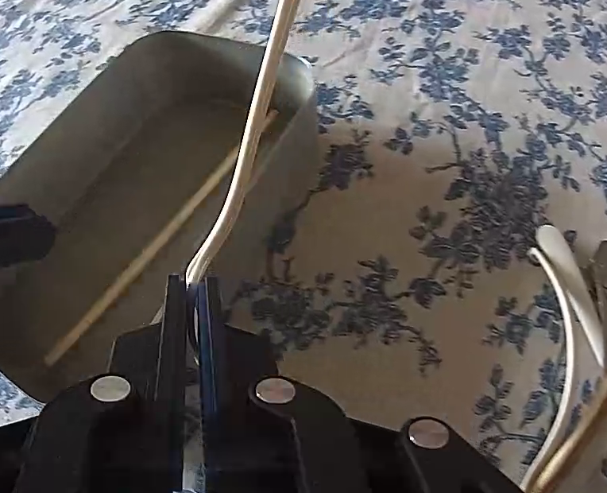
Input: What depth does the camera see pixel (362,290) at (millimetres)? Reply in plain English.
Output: Pixel (362,290) sits about 237mm away.
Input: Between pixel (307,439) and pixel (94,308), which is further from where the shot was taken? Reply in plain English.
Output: Pixel (94,308) is farther.
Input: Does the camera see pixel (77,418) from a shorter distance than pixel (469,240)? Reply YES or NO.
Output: YES
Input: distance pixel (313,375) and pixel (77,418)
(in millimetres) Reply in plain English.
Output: I get 153mm.
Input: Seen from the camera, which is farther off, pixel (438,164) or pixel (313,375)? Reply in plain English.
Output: I'd go with pixel (438,164).
